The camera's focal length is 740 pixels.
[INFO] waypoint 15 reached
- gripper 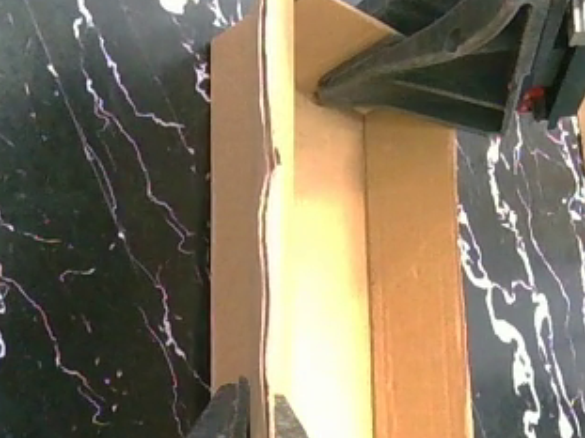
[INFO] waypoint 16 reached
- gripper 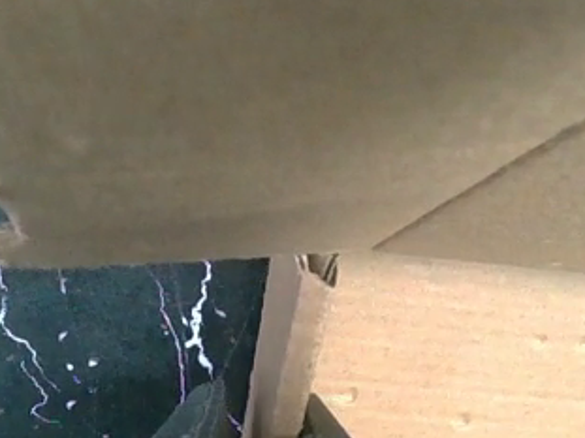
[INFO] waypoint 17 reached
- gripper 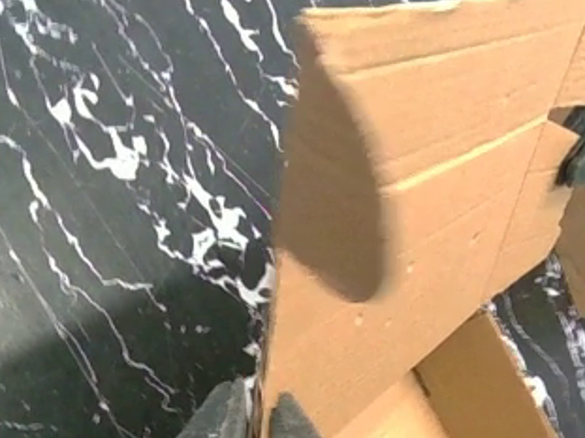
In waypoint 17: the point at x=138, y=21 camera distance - 0.333 m.
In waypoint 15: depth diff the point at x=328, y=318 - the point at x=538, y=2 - 0.077 m.
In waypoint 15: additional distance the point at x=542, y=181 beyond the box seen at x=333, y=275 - 0.165 m.
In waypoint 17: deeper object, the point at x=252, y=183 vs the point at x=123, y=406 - The point at x=252, y=183.
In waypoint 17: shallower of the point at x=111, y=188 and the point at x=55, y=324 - The point at x=55, y=324.
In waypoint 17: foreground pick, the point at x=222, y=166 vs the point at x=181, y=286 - The point at x=181, y=286.
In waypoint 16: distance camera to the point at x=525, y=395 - 0.160 m.
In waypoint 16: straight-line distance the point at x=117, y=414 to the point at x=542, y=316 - 0.099 m.
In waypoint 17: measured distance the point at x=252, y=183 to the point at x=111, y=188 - 0.076 m.
